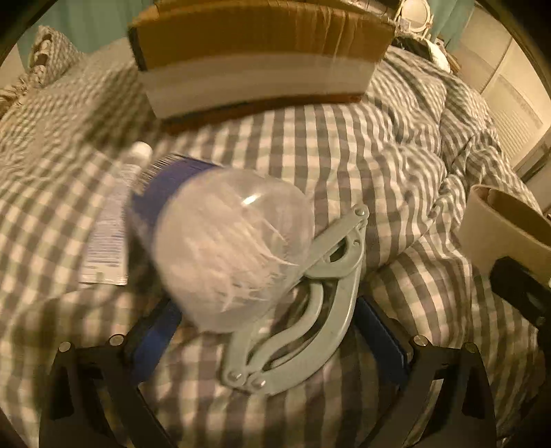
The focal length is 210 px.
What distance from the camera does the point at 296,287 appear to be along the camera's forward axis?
11.3 centimetres

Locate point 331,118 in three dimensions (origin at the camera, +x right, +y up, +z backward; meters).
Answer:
(0.058, 0.108, -0.167)

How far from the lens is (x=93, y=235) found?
9.5cm

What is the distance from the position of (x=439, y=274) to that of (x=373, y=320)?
0.074 meters

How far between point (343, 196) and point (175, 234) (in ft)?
0.382

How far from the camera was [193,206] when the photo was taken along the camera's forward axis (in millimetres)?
71

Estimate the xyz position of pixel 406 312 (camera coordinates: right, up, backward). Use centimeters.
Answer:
(7.8, -4.3, -9.6)

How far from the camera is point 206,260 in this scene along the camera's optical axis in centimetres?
7.1

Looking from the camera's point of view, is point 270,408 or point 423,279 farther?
point 423,279

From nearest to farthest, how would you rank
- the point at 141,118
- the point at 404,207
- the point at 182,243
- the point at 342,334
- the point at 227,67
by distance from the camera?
the point at 182,243
the point at 342,334
the point at 227,67
the point at 404,207
the point at 141,118

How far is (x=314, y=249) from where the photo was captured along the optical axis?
115 millimetres

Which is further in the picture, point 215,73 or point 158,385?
point 215,73

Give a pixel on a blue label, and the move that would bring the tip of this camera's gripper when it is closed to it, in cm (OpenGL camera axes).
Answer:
(174, 182), offset (-3.7, 5.6, 5.3)

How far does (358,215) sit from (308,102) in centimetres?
12.6

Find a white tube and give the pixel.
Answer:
(114, 220)

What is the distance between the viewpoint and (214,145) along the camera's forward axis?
15.3 cm

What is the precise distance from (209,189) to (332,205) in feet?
0.311

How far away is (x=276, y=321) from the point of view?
0.106 metres

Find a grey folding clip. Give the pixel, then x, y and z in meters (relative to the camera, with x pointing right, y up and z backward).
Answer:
[310,310], at (0.022, -0.038, -0.102)

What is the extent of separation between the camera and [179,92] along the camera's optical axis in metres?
0.121
